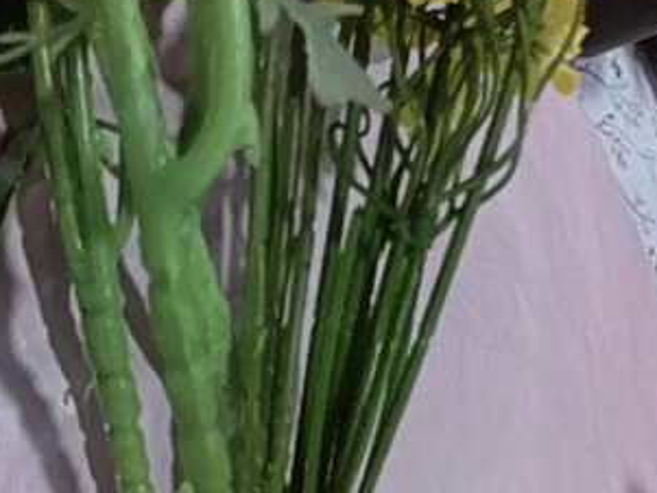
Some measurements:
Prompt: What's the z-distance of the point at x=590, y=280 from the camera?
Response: It's roughly 11.1 in from the lens.

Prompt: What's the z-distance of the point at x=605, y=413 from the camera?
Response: It's roughly 11.1 in from the lens.

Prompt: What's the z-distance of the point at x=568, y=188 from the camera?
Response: It's roughly 11.0 in from the lens.

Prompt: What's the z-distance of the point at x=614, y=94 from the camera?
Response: It's roughly 14.8 in from the lens.

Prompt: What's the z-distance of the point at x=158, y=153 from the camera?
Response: It's roughly 2.8 in from the lens.

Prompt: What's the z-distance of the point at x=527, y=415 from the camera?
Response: It's roughly 9.0 in from the lens.

